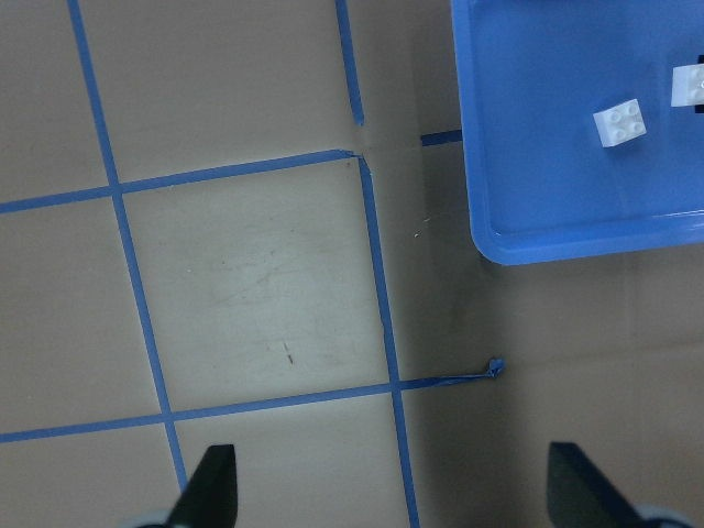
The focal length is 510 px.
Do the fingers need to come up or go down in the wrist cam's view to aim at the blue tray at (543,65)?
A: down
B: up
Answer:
B
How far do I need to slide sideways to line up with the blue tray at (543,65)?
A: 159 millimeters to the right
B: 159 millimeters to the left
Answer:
A
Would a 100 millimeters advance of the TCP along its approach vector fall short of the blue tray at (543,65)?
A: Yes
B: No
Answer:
A
